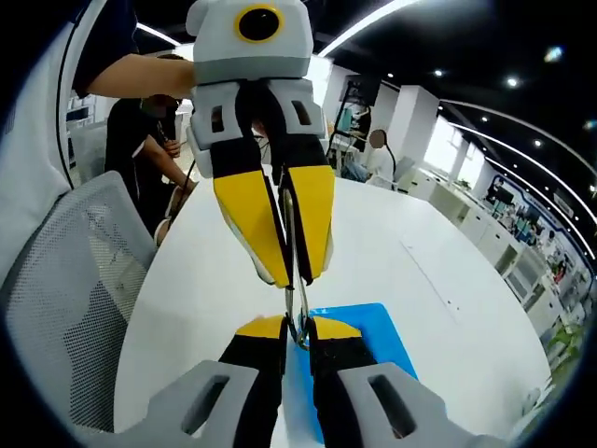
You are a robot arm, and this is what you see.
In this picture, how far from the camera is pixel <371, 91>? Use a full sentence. Looking through the camera, pixel <371, 91> is about 145.1 cm away.
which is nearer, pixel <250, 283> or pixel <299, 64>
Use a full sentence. In the comparison between pixel <250, 283> and pixel <299, 64>, the closer to the camera is pixel <299, 64>.
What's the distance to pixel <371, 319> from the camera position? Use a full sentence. Pixel <371, 319> is at a depth of 24.4 cm.
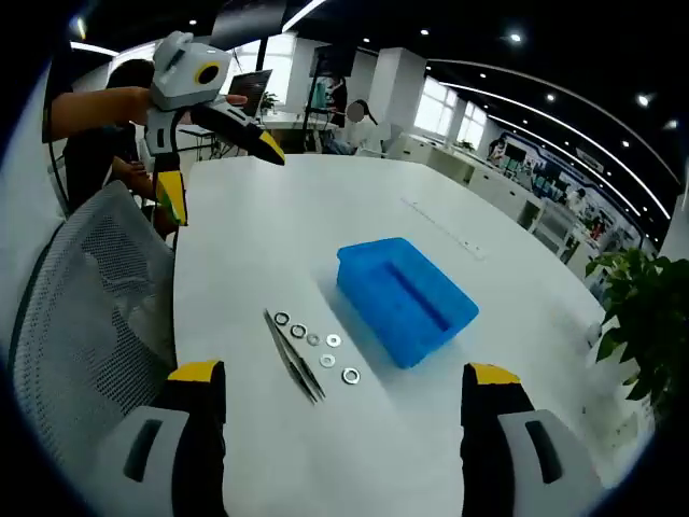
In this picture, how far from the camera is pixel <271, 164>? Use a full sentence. Looking through the camera, pixel <271, 164> is about 62.1 cm away.
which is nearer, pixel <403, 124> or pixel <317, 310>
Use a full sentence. In the comparison between pixel <403, 124> and pixel <317, 310>, the closer to the camera is pixel <317, 310>.
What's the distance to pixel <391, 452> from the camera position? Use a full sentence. Pixel <391, 452> is at a depth of 16.0 cm.
